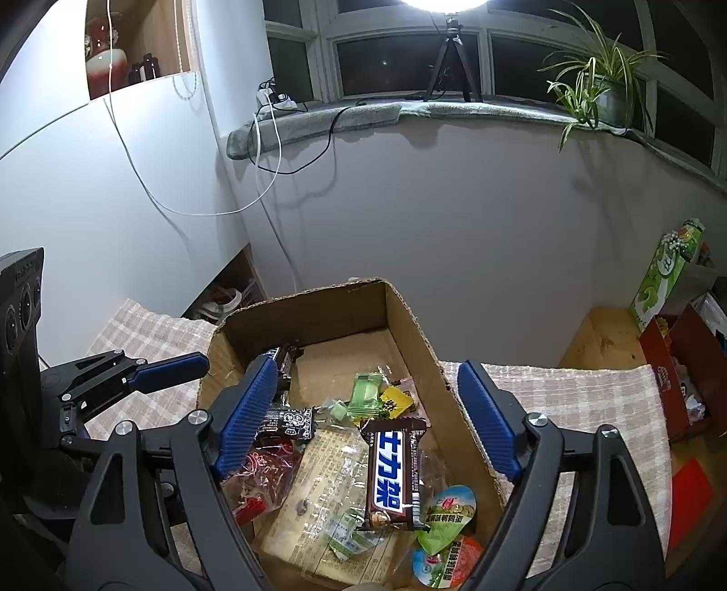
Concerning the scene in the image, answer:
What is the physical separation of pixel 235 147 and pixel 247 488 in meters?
0.662

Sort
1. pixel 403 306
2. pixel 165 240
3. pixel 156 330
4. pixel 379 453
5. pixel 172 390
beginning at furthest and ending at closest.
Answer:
1. pixel 165 240
2. pixel 156 330
3. pixel 172 390
4. pixel 403 306
5. pixel 379 453

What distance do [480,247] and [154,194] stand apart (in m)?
0.699

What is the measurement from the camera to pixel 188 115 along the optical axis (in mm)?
454

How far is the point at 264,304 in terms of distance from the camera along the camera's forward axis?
241 millimetres

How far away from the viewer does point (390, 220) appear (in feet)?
1.938

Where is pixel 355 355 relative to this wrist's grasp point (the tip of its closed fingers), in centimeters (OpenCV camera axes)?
(-1.0, 2.8, 13.0)

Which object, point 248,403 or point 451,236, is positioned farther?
point 451,236

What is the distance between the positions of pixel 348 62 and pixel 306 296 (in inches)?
49.86

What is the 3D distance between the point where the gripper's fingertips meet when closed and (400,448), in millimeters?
57

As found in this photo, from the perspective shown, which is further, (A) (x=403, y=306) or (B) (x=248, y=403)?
(A) (x=403, y=306)

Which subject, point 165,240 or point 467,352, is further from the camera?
point 467,352

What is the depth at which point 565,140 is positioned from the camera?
0.296 meters

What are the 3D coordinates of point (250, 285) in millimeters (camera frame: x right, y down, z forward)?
(-355, -5, 816)

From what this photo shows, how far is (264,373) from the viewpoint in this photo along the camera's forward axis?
3.97 inches

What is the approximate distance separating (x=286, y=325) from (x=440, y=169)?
41.0 centimetres

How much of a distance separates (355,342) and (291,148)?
469 mm

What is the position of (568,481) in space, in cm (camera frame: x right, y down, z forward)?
(15.8, 15.1, 13.2)

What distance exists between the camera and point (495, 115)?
1.269ft

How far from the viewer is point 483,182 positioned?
475mm

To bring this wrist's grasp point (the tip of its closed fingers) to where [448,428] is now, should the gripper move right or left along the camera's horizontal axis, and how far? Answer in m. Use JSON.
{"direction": "right", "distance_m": 0.055}

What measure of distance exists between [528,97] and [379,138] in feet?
3.021

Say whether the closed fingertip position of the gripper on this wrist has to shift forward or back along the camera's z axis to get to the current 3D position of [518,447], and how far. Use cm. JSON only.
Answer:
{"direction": "back", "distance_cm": 6.8}

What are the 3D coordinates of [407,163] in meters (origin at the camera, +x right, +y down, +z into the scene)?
(0.082, -0.239, 0.501)

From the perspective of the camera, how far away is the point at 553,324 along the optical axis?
2.057ft

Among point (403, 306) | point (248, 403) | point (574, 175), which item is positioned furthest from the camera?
point (574, 175)

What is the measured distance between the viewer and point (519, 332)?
676 mm
